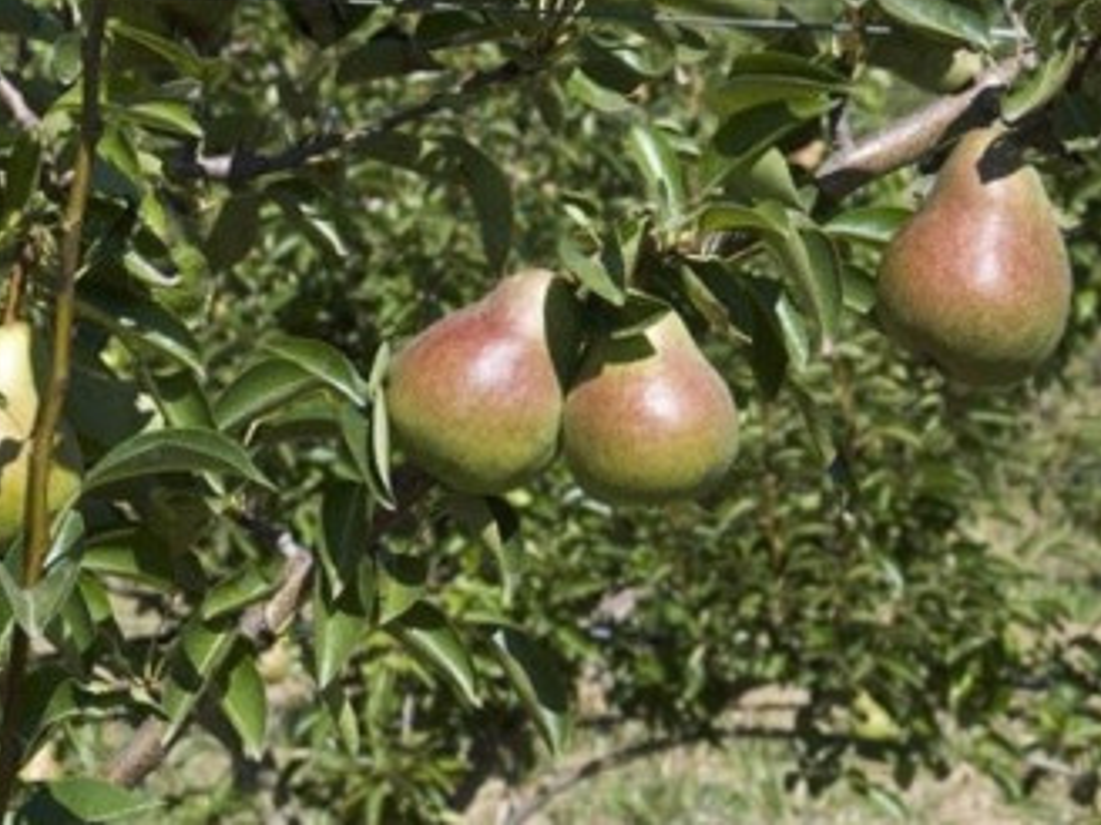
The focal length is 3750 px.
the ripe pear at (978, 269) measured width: 0.07 m
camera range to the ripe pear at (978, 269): 1.45 m
